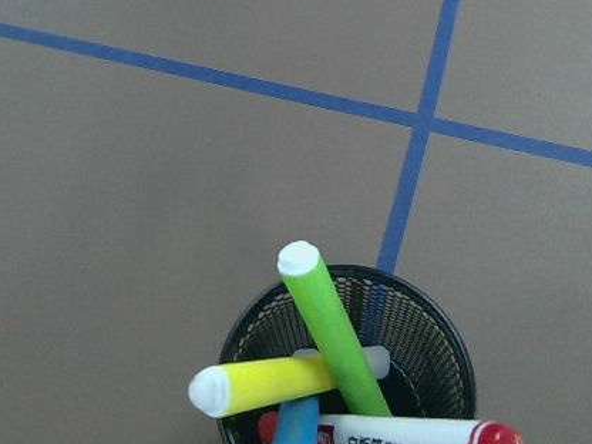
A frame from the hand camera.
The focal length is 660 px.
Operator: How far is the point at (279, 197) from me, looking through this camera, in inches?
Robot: Roughly 14.5 in from the viewpoint.
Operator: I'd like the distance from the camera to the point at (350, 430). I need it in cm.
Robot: Estimated at 23.4 cm.
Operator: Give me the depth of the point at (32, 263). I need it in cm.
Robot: It's about 35.9 cm away.
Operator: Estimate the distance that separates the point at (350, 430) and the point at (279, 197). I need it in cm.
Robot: About 16.3 cm.
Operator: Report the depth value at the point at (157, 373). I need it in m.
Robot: Looks like 0.331 m.
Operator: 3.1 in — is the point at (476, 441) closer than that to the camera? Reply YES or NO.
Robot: NO
